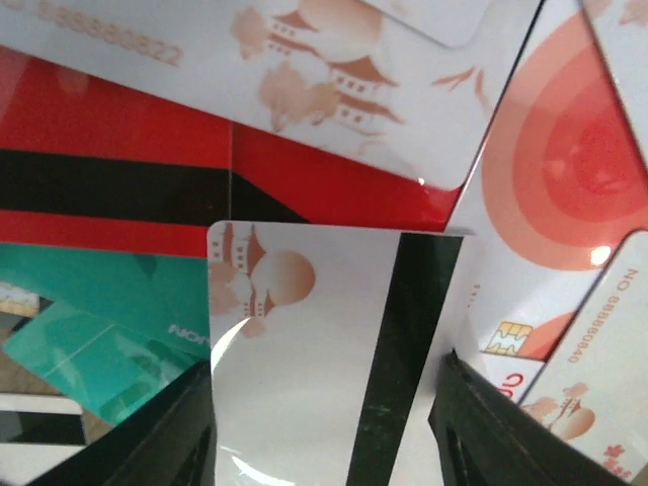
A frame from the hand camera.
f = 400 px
Comparing the point at (28, 458) and the point at (234, 261), the more distant object is the point at (28, 458).
The picture puts the point at (322, 374) at a depth of 9.0cm.
Relative to the camera, the point at (401, 352) sits at a depth of 8.8cm.
The 3D distance between the point at (334, 142) and the point at (401, 352) comes to 4.9cm.
The direct distance between the point at (322, 374) and the point at (464, 254) works out to 4.1cm.
The point at (303, 129) sits 6.6cm from the camera.
